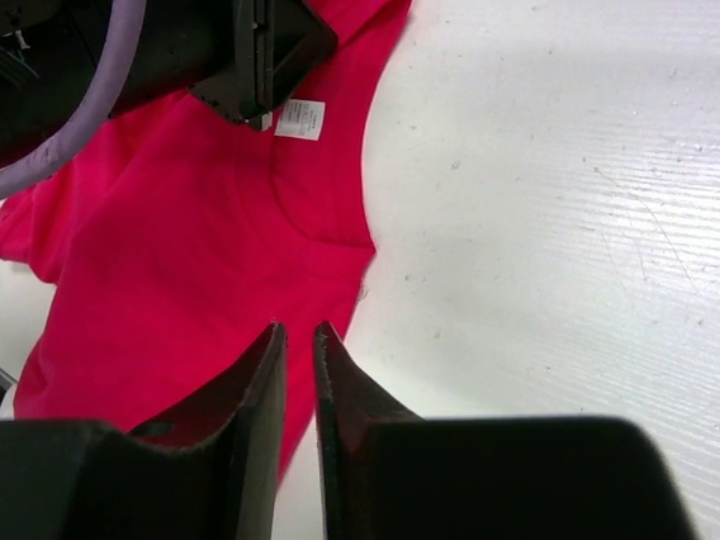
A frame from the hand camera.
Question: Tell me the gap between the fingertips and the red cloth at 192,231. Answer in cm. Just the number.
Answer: 18

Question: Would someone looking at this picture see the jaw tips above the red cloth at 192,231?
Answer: no

